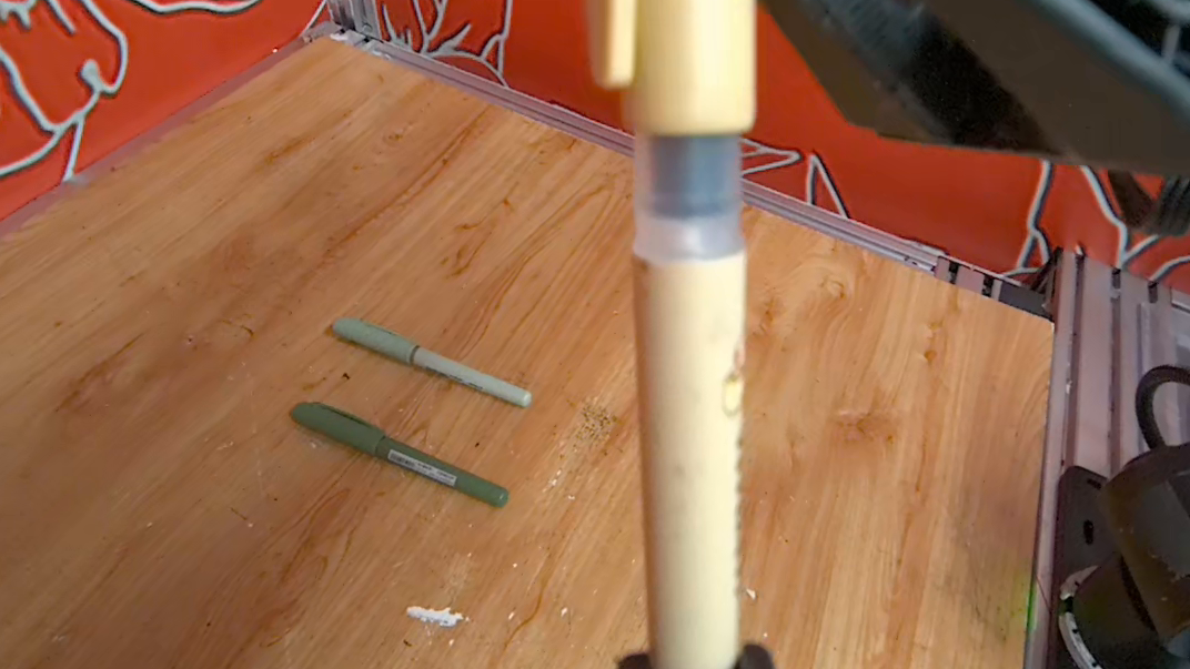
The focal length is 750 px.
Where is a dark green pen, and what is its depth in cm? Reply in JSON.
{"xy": [320, 416], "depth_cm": 45.3}
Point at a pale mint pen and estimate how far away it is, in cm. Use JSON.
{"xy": [349, 328], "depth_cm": 49.8}
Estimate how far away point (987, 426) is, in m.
0.51
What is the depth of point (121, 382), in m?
0.46
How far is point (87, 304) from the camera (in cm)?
49.5
